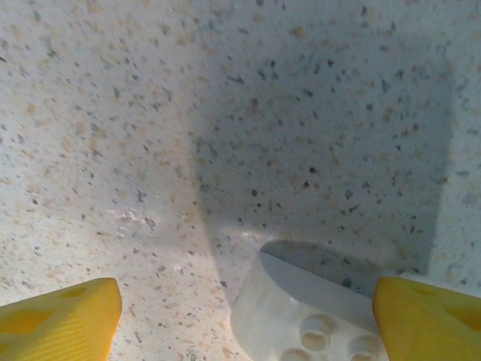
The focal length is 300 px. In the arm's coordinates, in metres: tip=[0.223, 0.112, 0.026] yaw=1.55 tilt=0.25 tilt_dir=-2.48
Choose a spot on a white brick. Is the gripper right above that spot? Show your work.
White brick: pixel (301, 327)
Spot straight below the gripper: (250, 273)
Offset right in the image ≈ 0.018 m
Offset up in the image ≈ -0.011 m
Image right, in the arm's axes = (cos(yaw), sin(yaw)) = (cos(1.55), sin(1.55)) = (0.021, 1.000)
Image up, in the arm's axes = (-sin(yaw), cos(yaw)) = (-1.000, 0.021)
Move = offset right × image right + offset up × image up = 0.018 × (0.021, 1.000) + (-0.011) × (-1.000, 0.021) = (0.011, 0.018) m
Goal = tip + move = (0.223, 0.112) + (0.011, 0.018) = (0.234, 0.130) m
Distance to move = √(0.011² + 0.018²) = 0.021 m
Lined up (within 0.02 m)? 0.021 ≥ 0.02, so no
